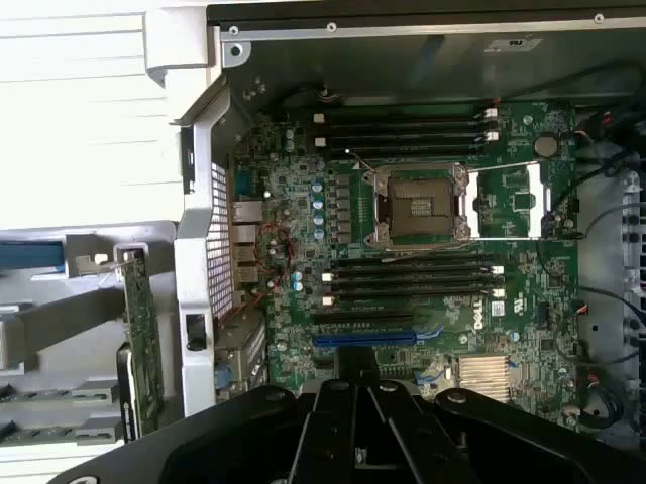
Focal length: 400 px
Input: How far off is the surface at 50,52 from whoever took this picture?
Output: ~36.4 centimetres.
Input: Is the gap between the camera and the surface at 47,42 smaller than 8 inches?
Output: No.
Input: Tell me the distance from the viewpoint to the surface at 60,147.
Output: ~36.9 centimetres.
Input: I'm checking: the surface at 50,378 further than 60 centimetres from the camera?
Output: No.
